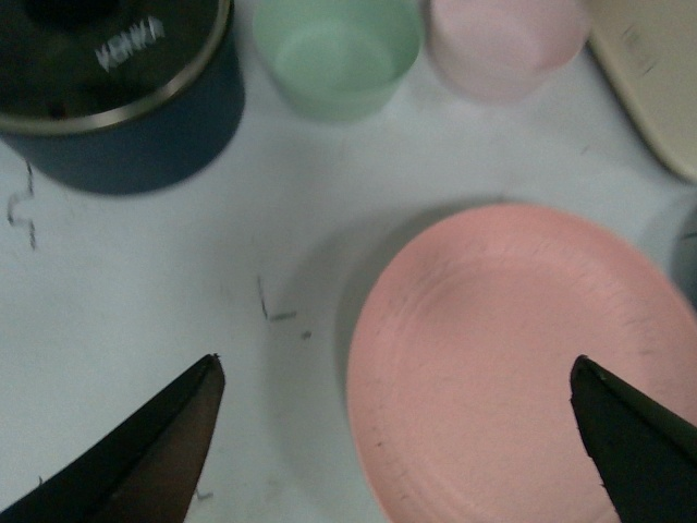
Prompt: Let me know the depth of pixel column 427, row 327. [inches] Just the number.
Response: 10.6

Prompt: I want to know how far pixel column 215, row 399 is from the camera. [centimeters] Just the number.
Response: 9.7

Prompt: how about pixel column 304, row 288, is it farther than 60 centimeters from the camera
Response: no

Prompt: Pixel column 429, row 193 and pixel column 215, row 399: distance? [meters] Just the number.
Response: 0.249

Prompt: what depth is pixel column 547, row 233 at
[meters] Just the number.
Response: 0.279

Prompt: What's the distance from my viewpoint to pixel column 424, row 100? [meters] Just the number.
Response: 0.338

